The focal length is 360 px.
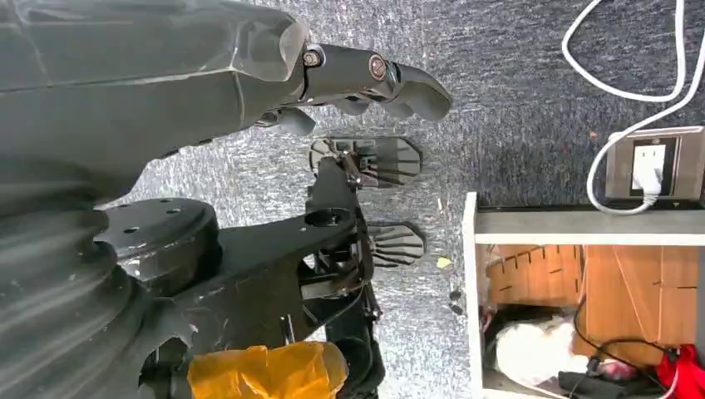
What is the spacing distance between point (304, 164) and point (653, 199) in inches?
24.80

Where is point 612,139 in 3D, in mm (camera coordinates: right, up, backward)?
(397, 96, -550)

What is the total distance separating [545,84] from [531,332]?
0.425 meters

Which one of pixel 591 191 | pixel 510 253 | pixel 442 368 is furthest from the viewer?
pixel 442 368

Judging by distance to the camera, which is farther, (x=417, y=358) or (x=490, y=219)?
(x=417, y=358)

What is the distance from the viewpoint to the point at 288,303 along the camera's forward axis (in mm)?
297

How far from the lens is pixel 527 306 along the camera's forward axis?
668 mm

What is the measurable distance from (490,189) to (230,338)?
21.03 inches

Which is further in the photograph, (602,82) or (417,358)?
(417,358)

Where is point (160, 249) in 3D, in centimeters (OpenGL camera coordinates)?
(-12.7, -3.1, -22.8)

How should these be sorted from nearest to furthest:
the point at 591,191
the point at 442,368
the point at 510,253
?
the point at 591,191, the point at 510,253, the point at 442,368

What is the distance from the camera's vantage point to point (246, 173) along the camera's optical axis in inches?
34.28

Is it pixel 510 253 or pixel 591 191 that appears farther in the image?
pixel 510 253

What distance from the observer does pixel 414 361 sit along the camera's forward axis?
881 millimetres

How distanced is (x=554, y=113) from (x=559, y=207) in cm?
16.2

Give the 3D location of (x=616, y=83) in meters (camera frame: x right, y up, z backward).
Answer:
(0.390, 0.177, -0.531)

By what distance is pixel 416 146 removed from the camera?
0.683 m

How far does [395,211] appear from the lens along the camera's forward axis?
29.55 inches

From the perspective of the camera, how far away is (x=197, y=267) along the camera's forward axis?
253 mm

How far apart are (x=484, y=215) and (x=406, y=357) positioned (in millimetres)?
454

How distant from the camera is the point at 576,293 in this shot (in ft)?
2.038

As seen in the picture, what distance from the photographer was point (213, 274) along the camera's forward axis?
260 millimetres

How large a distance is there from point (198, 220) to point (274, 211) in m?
0.625
